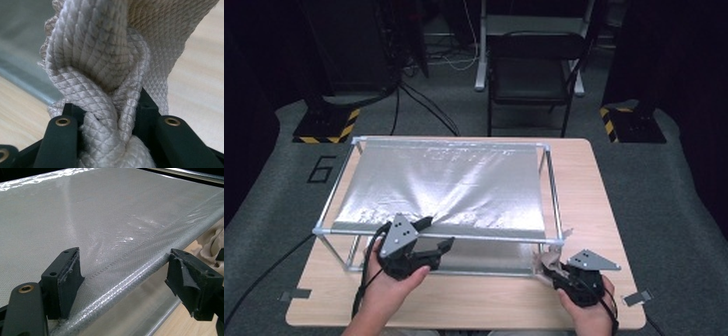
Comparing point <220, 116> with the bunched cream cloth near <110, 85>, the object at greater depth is point <220, 116>.
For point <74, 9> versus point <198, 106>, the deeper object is point <198, 106>.
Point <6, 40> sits 0.244 m from the camera.
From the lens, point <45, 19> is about 0.272 m away.
